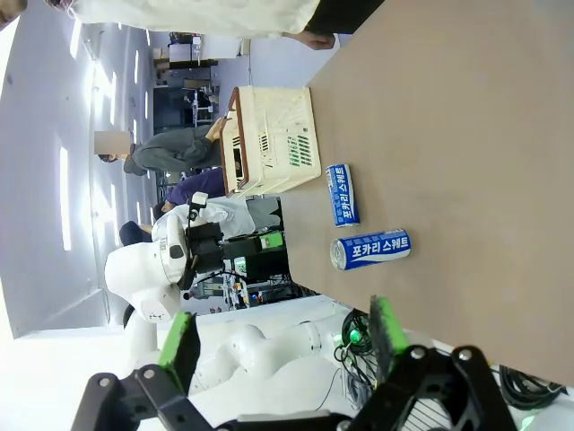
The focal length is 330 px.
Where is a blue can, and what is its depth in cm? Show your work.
Position in the image: (361, 250)
Edge pixels: (368, 234), (373, 263)
Span in the image = √((373 − 368)² + (263 − 234)²) = 29 px
Physical span ≈ 4.6 cm
Depth = focal length × physical span / span in the image = 330 × 4.6 / 29 = 52.3 cm
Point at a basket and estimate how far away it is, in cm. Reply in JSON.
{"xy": [270, 152], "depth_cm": 78.8}
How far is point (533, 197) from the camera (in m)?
0.288
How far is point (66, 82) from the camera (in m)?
2.779
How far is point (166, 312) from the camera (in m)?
0.566
